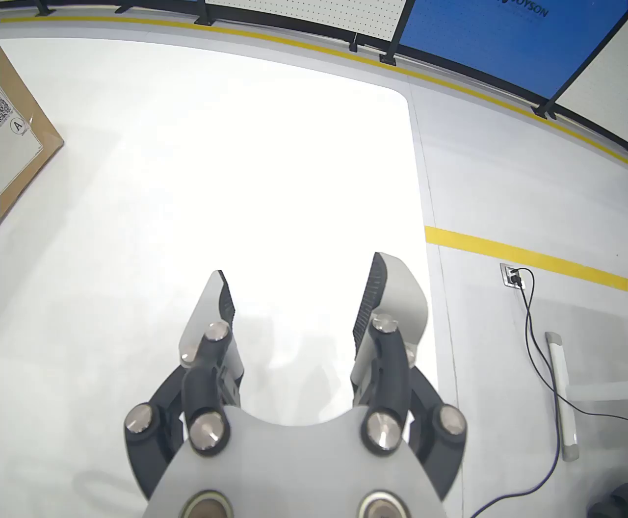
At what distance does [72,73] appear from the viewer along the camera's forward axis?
0.962 ft

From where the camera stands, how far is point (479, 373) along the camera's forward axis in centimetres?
87.8

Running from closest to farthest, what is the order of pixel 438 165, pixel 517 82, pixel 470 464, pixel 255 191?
1. pixel 255 191
2. pixel 470 464
3. pixel 438 165
4. pixel 517 82

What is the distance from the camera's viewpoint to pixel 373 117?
1.134 ft

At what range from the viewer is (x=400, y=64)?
1.835 meters

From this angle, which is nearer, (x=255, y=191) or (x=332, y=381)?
(x=332, y=381)

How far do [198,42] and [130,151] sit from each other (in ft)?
6.699

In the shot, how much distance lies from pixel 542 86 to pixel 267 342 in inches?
115.65

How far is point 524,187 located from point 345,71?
1.471 m

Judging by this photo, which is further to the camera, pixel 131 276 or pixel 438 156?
pixel 438 156

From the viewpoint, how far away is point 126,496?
137 mm

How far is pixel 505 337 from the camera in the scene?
943mm

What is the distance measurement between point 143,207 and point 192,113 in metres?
0.152

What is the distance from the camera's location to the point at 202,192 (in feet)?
0.799

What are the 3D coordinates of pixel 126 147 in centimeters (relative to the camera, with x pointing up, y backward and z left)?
(12.6, -25.4, 20.2)

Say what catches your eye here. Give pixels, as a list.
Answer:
- box (21,146)

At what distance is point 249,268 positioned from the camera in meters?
0.215

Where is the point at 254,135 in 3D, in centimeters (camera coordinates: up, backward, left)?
(15.5, -29.1, 6.6)
